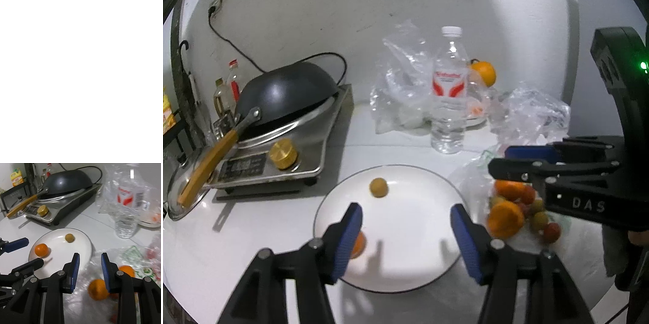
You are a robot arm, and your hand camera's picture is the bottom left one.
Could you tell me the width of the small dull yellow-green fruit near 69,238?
29 millimetres

